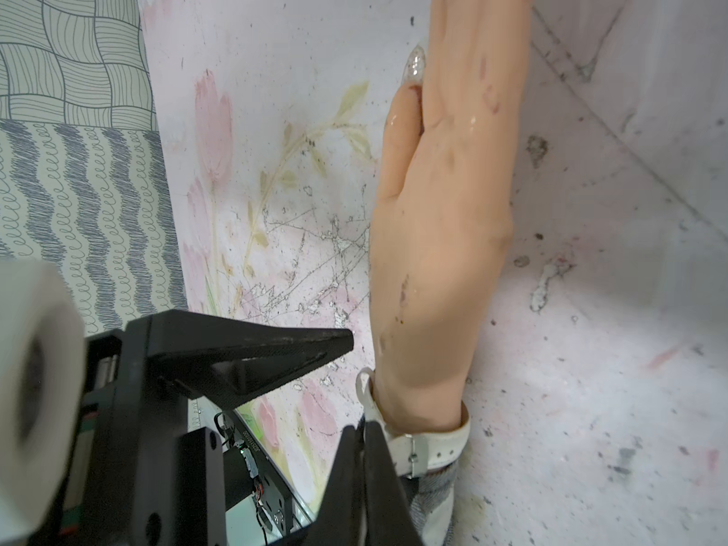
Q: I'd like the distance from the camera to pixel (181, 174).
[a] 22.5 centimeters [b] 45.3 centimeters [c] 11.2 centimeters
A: b
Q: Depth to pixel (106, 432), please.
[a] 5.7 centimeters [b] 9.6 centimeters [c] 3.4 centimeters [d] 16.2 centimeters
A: b
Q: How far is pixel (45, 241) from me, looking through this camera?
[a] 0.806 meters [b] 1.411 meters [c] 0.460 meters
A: c
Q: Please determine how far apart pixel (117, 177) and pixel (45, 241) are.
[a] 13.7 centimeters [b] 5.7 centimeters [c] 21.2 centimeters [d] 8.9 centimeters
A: a
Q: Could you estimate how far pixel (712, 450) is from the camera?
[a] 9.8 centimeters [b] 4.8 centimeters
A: a
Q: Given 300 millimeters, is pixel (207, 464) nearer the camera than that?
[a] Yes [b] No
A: a
